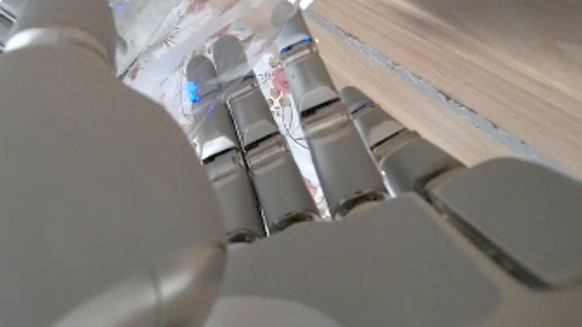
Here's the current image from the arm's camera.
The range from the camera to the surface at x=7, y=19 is 0.227 m.
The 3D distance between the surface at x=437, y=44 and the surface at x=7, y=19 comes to 0.266 m.
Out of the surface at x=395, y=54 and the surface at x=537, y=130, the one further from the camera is the surface at x=395, y=54.
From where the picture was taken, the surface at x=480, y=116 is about 0.240 m away.
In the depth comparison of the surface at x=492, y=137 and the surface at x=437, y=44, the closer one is the surface at x=437, y=44.
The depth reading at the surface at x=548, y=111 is 0.186 m.
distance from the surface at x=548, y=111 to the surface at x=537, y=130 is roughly 0.022 m
